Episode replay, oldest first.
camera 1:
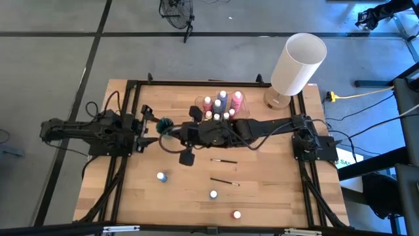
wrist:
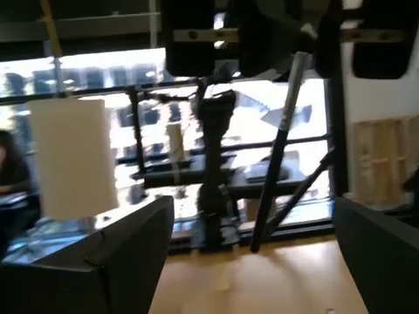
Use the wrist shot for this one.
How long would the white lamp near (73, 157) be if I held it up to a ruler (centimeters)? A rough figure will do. The span of the white lamp near (73, 157) along its longest direction is 25 centimetres.
